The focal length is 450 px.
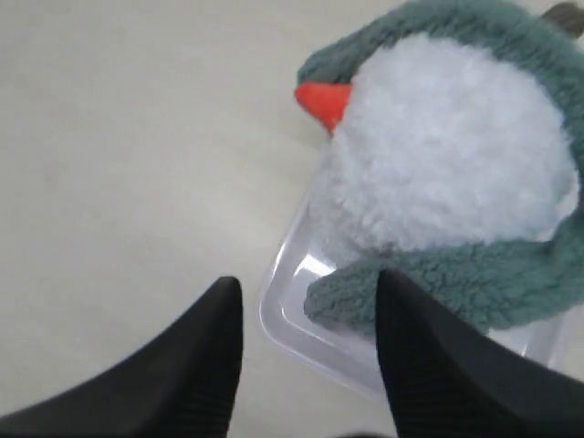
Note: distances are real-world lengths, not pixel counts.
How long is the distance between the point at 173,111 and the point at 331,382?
26.0cm

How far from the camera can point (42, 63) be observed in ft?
1.457

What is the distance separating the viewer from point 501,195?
15.9 centimetres

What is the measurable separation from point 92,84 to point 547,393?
0.448 m

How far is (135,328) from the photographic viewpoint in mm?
351

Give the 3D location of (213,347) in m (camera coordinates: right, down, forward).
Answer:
(-0.015, 0.028, 0.087)

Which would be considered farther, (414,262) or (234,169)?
(234,169)

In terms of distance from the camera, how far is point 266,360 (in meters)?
0.326

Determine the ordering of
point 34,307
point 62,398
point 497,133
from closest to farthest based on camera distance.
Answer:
point 62,398 < point 497,133 < point 34,307

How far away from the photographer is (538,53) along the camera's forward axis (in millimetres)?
163

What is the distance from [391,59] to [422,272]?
0.082m

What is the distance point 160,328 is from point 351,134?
0.794 ft

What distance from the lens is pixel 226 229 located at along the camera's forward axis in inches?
14.19

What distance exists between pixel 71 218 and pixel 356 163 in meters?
0.300

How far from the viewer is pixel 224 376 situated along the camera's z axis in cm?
9.7

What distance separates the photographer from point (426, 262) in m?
0.171

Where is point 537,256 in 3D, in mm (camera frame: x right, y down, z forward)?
(88, 20, 162)

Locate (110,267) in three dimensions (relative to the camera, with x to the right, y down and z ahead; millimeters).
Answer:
(-147, 54, 369)

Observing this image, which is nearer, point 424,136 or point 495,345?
point 495,345

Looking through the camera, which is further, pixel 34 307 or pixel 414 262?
pixel 34 307

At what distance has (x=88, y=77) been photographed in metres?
0.430

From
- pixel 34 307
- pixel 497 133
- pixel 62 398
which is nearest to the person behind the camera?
pixel 62 398

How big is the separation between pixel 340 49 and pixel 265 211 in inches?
7.04
